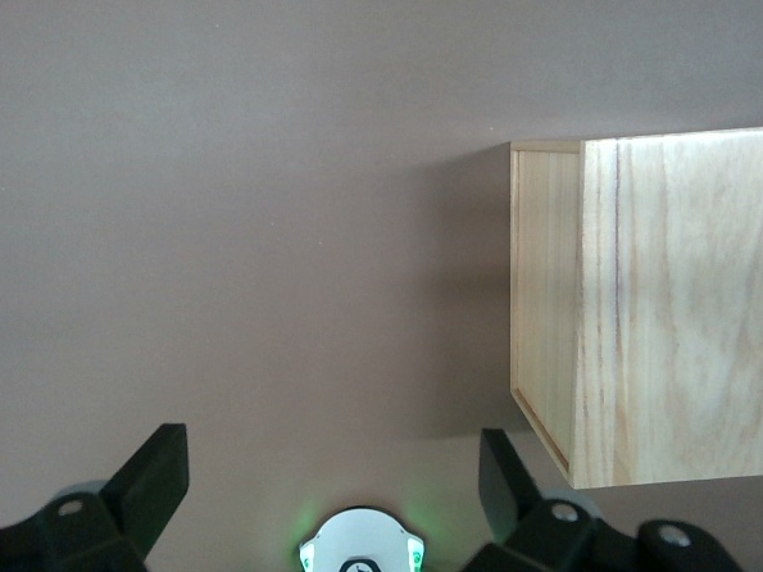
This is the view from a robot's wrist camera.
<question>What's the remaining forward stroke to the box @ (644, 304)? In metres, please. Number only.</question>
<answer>0.290</answer>
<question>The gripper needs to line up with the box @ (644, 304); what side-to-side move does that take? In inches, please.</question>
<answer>right: 10.4</answer>
